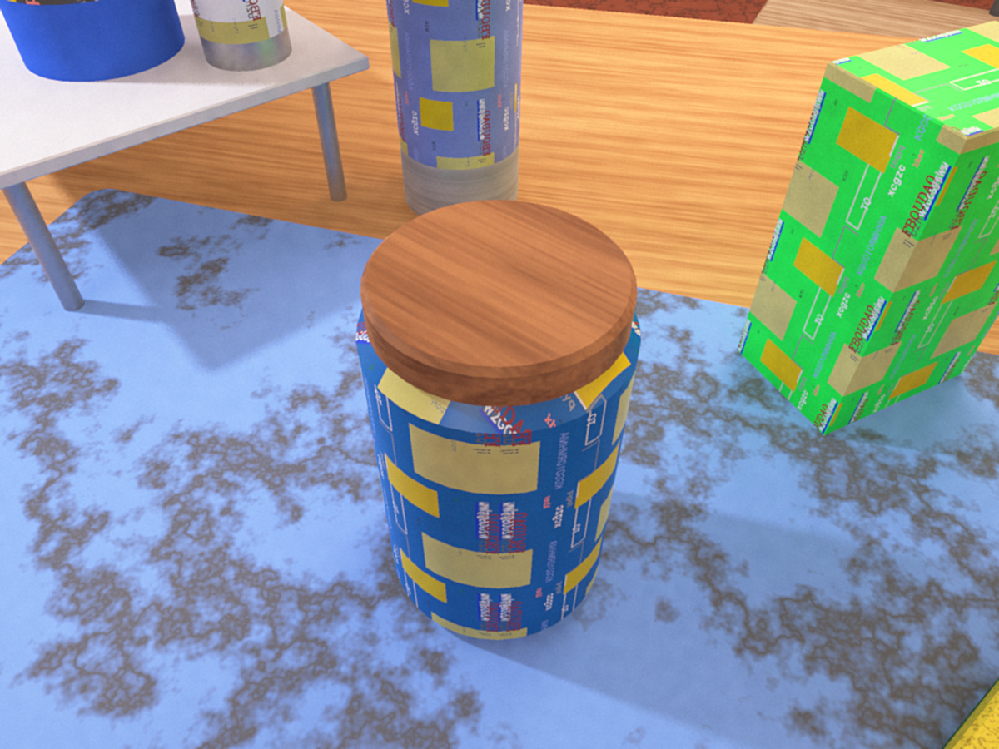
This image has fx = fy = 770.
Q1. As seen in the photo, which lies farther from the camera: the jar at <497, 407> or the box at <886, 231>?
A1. the box

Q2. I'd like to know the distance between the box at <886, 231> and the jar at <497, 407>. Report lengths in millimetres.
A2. about 191 millimetres

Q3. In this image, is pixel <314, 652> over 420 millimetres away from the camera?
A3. no

